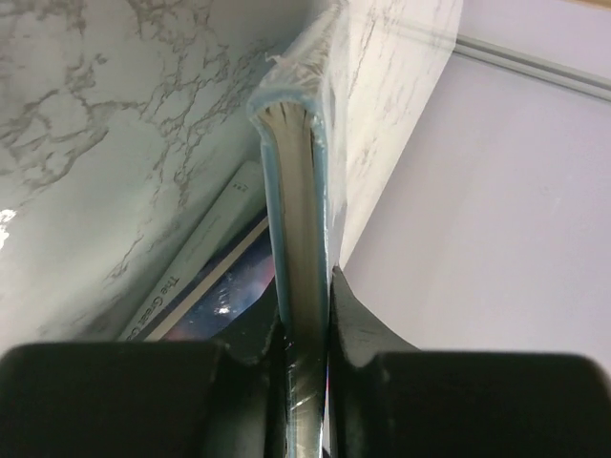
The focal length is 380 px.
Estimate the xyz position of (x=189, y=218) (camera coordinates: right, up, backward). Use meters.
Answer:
(-0.070, 0.007, -0.216)

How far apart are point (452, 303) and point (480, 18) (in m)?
0.527

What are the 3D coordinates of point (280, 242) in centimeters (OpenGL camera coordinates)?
(-0.6, -0.3, -7.6)

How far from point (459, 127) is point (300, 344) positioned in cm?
76.9

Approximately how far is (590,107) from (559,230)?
9.49 inches

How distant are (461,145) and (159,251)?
69.4cm

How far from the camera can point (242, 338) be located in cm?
8.2

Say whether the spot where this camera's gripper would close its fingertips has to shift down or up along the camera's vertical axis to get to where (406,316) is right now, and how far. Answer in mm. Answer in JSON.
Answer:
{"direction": "down", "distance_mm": 155}

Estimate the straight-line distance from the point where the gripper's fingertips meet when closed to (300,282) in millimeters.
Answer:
69

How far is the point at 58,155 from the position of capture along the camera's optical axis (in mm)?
130

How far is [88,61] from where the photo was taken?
125 millimetres

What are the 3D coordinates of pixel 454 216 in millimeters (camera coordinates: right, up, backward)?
(287, 29, -744)

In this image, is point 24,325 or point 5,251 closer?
point 5,251

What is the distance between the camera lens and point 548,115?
716 millimetres

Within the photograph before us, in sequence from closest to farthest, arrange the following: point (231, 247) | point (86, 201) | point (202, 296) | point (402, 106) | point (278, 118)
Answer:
point (278, 118) < point (86, 201) < point (202, 296) < point (231, 247) < point (402, 106)

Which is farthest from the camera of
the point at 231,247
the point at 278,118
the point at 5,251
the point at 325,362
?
the point at 231,247

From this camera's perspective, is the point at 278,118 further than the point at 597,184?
No

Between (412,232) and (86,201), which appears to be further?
(412,232)

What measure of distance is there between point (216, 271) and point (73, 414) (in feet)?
0.511

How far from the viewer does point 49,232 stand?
14.0cm

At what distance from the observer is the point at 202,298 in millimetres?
177

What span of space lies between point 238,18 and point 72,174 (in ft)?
0.345

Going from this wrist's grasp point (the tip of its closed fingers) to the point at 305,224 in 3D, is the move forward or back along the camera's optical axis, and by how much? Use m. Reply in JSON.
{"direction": "back", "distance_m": 0.075}

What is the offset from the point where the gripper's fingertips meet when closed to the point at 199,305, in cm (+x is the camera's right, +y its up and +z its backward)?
(-5.1, -1.7, -2.7)

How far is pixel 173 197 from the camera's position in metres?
0.195

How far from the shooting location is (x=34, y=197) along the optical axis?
0.424 feet

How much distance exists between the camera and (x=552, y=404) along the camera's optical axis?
31 millimetres
